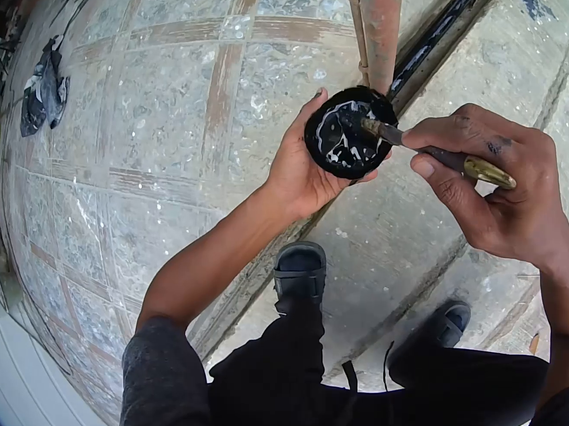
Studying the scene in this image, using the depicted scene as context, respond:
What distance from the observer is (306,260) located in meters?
0.546

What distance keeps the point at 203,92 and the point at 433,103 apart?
526 millimetres

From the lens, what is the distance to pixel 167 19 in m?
0.515

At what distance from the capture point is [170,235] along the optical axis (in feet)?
2.164

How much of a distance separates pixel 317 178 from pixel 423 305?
496 mm

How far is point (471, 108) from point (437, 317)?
64.1 cm

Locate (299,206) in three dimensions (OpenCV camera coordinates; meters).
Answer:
(0.016, -0.007, 0.284)

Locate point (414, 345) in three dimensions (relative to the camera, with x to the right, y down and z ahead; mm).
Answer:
(336, 378, 608)

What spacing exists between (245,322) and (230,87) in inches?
22.55

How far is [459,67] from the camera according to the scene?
444 millimetres

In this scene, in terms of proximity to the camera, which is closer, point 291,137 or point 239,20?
point 291,137

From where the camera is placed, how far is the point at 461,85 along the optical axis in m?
0.453

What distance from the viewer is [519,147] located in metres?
0.089

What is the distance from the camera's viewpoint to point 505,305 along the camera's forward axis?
1.707 feet

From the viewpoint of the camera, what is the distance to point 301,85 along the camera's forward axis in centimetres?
52.2

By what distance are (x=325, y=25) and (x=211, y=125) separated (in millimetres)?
343

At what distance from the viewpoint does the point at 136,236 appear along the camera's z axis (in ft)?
2.227

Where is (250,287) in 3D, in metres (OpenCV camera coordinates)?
(-0.103, 0.214, 0.749)

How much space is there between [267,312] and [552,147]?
686 millimetres
